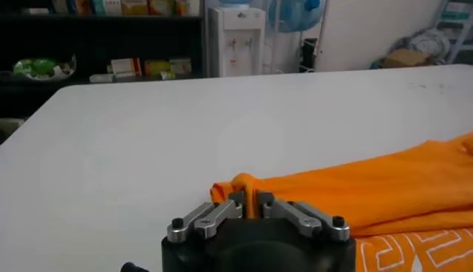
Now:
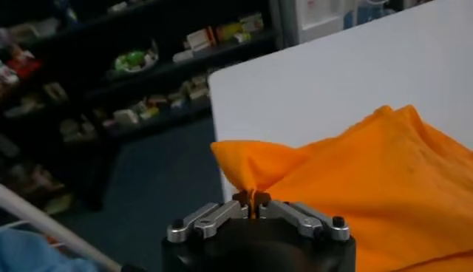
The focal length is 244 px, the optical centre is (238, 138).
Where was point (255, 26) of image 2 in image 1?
[183, 70]
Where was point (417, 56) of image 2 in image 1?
[243, 109]
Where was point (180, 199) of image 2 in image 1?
hidden
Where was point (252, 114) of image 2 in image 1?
[64, 129]
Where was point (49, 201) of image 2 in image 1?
out of view
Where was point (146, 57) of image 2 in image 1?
[56, 68]
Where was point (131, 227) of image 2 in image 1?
out of view
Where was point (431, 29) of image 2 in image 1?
[269, 92]
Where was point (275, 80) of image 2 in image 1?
[116, 104]
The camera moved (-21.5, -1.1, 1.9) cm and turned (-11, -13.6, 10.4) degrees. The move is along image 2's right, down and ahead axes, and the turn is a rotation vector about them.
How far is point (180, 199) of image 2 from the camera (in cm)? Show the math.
Match in image 1: hidden, so can't triangulate
Estimated depth ≈ 142.3 cm
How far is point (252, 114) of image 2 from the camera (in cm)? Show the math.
Match in image 1: (64, 129)
Lens distortion: small
With the camera's turn undone = (64, 129) rotated by (11, 13.6, -10.4) degrees = (135, 109)
Parallax in x = 135 - 252 = -117 px
Pixels from centre = 135 - 238 = -103 px
Depth = (focal length × move right - pixels from centre × move ahead) / parallax = (244 × (-21.5) - (-103) × 1.9) / (-117) = (-5246 - (-195.7)) / (-117) = -5050.3 / (-117) = 43.2 cm
